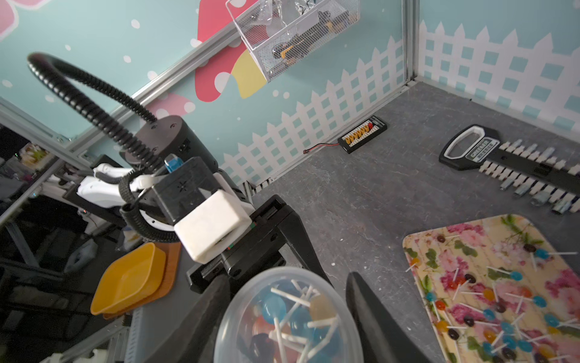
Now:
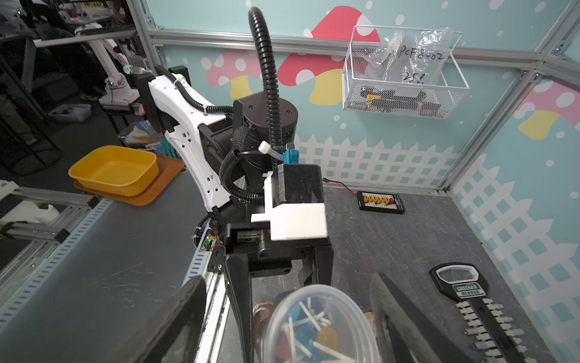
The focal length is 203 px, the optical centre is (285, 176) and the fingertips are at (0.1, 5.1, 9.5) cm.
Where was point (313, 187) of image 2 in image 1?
[199, 183]
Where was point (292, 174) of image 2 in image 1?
[168, 188]
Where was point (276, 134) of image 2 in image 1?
[150, 160]
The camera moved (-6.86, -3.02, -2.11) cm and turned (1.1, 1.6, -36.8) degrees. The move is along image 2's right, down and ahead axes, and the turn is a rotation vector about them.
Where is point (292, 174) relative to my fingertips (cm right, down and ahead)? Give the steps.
Same point in image 1: (168, 188)
Lens distortion: small
Without the rotation = (168, 188) rotated by (-1.1, -1.6, 36.8) degrees = (176, 117)
Parallax in x = 176 - 292 = -116 px
Pixels from centre = 176 - 285 = -109 px
Depth = (focal length * move right - pixels from centre * move ahead) / parallax = (203 * (-6.86) - (-109) * (-2.11)) / (-116) = (-1392.58 - 229.99) / (-116) = -1622.57 / (-116) = 14.0 cm
Right of the camera = (x - centre x) * depth / focal length = (292 - 285) * 14.0 / 203 = 0.5 cm
Down from the camera = (y - centre y) * depth / focal length = (174 - 176) * 14.0 / 203 = -0.1 cm
From the fingertips = (right, down, depth) - fingertips = (0.5, -0.1, 14.0) - (0.1, 5.1, 9.5) = (0.4, -5.2, 4.5) cm
Between the fingers? no
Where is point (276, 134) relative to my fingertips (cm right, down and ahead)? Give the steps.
Same point in image 1: (150, 160)
Lens distortion: small
Without the rotation = (150, 160) rotated by (-1.1, -1.6, 36.8) degrees = (179, 83)
Parallax in x = 179 - 276 = -97 px
Pixels from centre = 179 - 285 = -106 px
Depth = (focal length * move right - pixels from centre * move ahead) / parallax = (203 * (-6.86) - (-106) * (-2.11)) / (-97) = (-1392.58 - 223.66) / (-97) = -1616.24 / (-97) = 16.7 cm
Right of the camera ~ -0.7 cm
Down from the camera ~ -3.2 cm
From the fingertips = (right, down, depth) - fingertips = (-0.7, -3.2, 16.7) - (0.1, 5.1, 9.5) = (-0.8, -8.3, 7.2) cm
Between the fingers? no
